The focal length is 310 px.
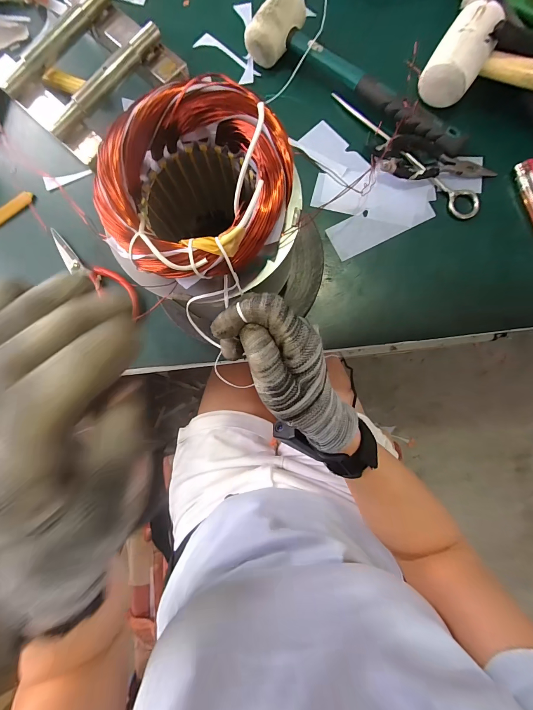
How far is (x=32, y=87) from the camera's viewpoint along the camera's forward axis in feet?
1.196

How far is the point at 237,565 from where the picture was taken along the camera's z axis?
0.321 m

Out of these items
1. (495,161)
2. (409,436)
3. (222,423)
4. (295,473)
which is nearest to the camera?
(495,161)

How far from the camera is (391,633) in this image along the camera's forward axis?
213 mm

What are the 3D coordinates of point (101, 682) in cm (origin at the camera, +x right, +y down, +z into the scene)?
(-13.0, 25.6, 24.7)

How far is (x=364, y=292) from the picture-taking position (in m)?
0.357

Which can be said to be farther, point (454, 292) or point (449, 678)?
point (454, 292)

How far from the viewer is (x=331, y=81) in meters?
0.358

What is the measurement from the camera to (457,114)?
36.0 cm

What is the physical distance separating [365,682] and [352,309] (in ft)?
0.977

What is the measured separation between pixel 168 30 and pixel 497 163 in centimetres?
44.9

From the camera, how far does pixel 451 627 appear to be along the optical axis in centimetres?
25.5

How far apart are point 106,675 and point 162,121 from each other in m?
0.422

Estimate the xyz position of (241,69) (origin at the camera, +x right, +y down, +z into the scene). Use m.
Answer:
(-0.032, -0.368, 0.378)

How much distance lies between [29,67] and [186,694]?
24.65 inches

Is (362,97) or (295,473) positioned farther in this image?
(295,473)

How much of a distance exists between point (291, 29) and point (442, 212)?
27.7 cm

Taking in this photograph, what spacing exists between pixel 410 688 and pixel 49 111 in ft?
2.139

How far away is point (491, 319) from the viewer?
355 mm

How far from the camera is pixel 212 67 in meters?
0.384

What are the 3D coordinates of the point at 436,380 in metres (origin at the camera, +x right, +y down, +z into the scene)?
(0.534, 0.077, 0.991)

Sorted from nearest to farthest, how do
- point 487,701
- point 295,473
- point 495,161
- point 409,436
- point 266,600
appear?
point 487,701 → point 266,600 → point 495,161 → point 295,473 → point 409,436

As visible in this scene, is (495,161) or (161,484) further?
(161,484)
